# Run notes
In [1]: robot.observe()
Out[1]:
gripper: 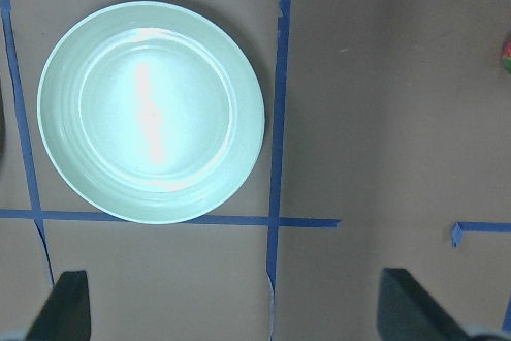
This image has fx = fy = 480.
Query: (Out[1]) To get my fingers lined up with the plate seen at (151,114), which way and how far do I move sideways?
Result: Roughly 2.3 in to the left for the plate seen at (151,114).
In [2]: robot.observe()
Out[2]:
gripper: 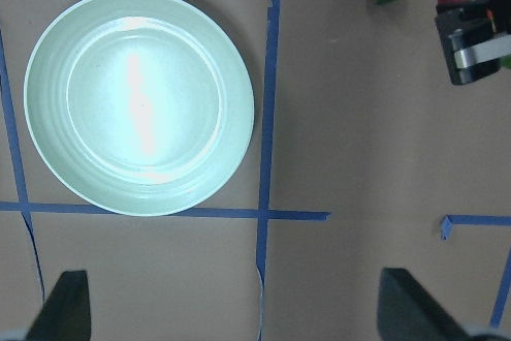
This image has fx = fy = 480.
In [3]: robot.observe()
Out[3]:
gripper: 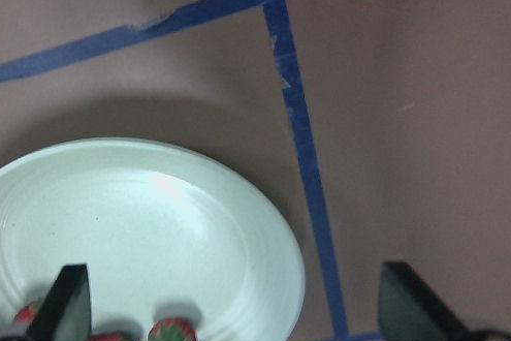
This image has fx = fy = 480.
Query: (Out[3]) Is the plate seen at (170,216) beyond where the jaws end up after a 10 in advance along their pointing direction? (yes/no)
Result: No.
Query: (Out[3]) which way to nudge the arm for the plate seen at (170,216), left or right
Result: It's left for the plate seen at (170,216).
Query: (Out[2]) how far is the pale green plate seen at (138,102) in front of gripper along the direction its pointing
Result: The pale green plate seen at (138,102) is 10.8 in ahead.
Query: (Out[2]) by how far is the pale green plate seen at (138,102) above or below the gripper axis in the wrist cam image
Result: 1.4 in up.
